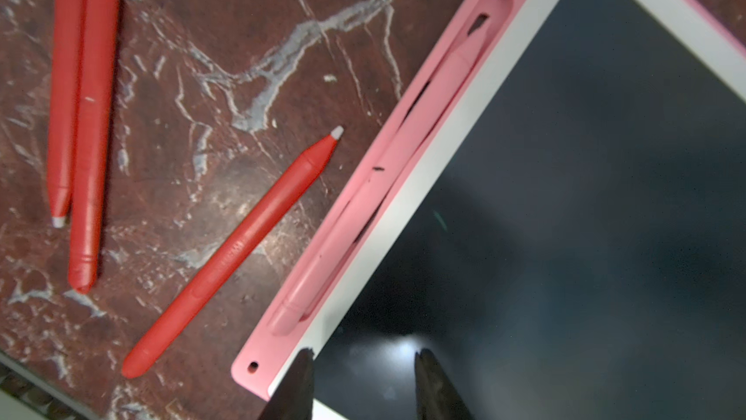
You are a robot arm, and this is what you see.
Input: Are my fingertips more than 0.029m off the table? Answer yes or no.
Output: no
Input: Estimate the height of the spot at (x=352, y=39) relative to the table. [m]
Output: Measured up from the table, the spot at (x=352, y=39) is at 0.000m.
